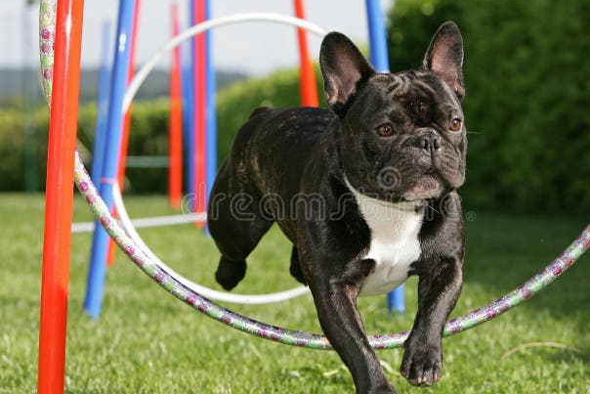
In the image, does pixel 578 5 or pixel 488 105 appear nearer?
pixel 578 5

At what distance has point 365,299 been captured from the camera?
19.6 ft

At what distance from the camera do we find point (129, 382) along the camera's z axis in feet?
12.9

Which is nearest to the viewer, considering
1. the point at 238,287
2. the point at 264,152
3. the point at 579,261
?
the point at 264,152

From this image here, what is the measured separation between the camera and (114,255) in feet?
26.6

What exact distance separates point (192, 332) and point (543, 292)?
107 inches

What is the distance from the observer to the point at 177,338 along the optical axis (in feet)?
16.0

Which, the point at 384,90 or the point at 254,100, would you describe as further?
the point at 254,100

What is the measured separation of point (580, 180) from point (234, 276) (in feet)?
23.9

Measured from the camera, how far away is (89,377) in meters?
4.01

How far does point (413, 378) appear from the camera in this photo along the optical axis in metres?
2.43

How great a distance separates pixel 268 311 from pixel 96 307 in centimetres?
109

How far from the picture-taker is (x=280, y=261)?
7.63 metres

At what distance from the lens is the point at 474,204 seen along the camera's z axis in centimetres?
1269

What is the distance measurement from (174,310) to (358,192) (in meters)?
3.34

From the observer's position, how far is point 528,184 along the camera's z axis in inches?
442

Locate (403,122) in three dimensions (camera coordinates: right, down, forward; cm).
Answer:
(33, -23, 262)

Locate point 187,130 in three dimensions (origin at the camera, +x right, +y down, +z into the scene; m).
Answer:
(-1.47, -0.91, 11.91)

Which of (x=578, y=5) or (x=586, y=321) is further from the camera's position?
(x=578, y=5)

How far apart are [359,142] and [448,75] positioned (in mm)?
457

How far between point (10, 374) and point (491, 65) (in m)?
8.89

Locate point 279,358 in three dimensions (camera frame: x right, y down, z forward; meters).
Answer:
(-0.08, 0.81, 4.35)

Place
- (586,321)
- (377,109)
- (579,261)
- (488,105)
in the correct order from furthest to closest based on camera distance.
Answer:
(488,105), (579,261), (586,321), (377,109)
